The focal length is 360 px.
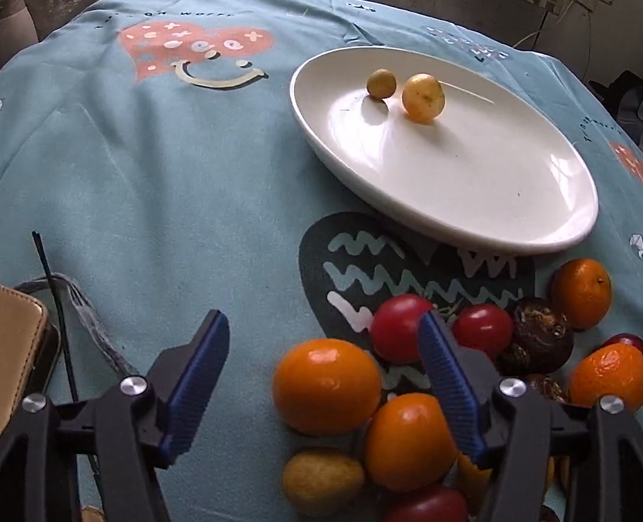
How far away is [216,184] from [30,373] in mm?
139

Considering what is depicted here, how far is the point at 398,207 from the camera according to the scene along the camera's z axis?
0.173m

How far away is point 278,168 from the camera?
214 millimetres

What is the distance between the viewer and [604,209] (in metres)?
0.265

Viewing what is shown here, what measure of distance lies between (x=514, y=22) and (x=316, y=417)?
129.4 centimetres

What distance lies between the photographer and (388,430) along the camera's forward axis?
0.378ft

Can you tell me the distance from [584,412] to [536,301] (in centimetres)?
11.5

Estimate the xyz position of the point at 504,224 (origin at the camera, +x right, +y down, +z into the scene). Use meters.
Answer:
(0.122, -0.022, 0.220)

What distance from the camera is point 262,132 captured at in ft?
0.751

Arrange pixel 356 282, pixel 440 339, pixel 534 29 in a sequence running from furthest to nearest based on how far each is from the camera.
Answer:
1. pixel 534 29
2. pixel 356 282
3. pixel 440 339

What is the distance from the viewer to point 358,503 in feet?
0.384

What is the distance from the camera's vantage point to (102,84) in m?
0.218

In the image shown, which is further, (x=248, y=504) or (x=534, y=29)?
(x=534, y=29)

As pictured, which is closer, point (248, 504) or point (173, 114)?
point (248, 504)

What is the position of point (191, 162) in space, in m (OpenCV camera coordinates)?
(-0.077, -0.057, 0.199)

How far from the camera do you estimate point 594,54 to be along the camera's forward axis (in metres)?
0.915

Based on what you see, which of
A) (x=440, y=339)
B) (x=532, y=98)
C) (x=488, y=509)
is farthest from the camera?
(x=532, y=98)

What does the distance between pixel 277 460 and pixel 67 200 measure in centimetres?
16.7

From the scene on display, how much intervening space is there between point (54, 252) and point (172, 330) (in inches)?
3.00

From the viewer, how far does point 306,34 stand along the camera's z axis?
0.333 m

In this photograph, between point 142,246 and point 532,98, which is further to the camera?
point 532,98

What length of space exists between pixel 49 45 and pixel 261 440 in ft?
1.289

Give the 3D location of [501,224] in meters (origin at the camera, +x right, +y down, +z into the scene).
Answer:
(0.120, -0.022, 0.221)
